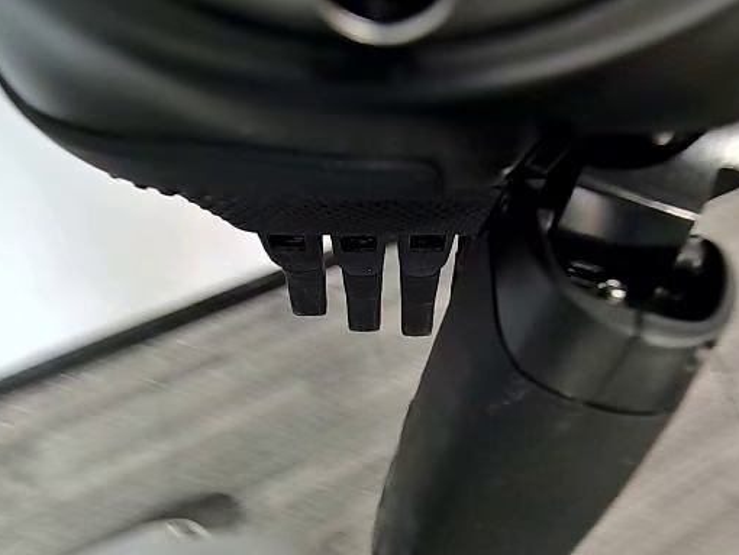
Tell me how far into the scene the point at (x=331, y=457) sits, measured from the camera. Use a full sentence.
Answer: The range from the camera to the point at (x=331, y=457) is 0.506 m.
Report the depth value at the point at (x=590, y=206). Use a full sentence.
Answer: Measured from the camera, the point at (x=590, y=206) is 0.055 m away.
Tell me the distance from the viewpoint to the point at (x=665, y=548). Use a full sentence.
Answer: The depth of the point at (x=665, y=548) is 0.473 m.
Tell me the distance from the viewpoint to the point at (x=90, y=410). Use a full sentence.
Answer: The point at (x=90, y=410) has a depth from the camera of 0.527 m.
